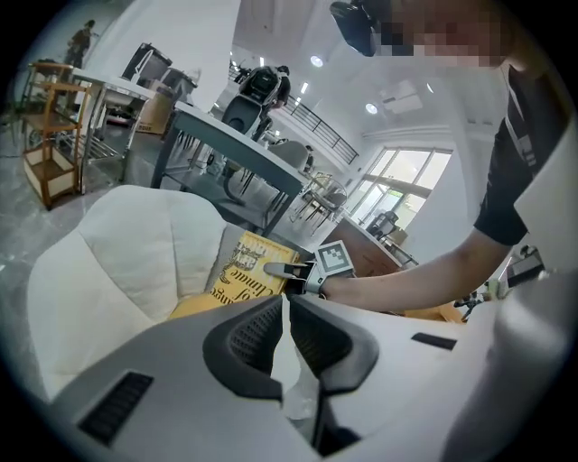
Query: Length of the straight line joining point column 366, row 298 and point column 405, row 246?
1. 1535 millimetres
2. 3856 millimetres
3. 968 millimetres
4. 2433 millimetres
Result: 2
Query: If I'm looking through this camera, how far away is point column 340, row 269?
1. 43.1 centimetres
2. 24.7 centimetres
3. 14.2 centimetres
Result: 2
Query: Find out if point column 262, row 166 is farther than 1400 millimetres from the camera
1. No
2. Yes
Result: 1
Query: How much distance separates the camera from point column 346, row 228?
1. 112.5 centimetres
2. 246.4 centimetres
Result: 1
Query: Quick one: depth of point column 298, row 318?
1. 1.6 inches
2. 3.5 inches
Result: 2
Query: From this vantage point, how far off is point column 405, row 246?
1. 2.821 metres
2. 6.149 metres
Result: 1
